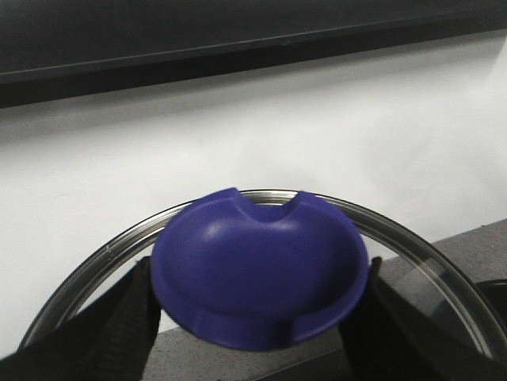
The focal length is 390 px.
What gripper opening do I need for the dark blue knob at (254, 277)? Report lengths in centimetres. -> Something like 5.3 cm.
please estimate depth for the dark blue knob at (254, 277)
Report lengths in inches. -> 4.0 in from the camera.
